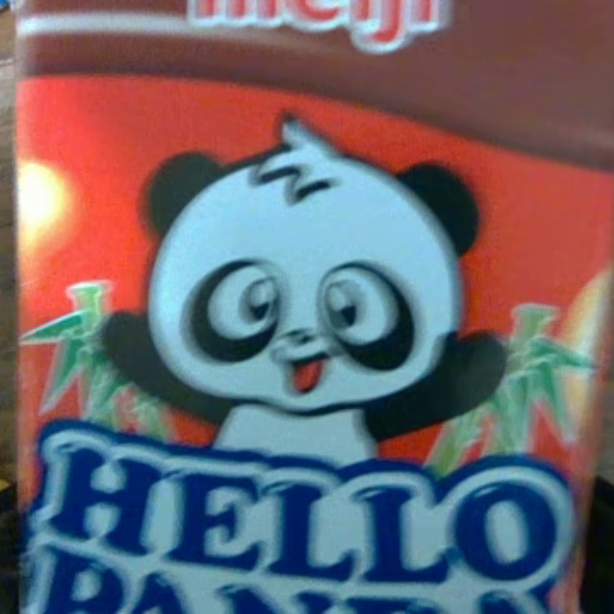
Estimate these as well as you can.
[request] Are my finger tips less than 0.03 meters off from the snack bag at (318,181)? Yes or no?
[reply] No
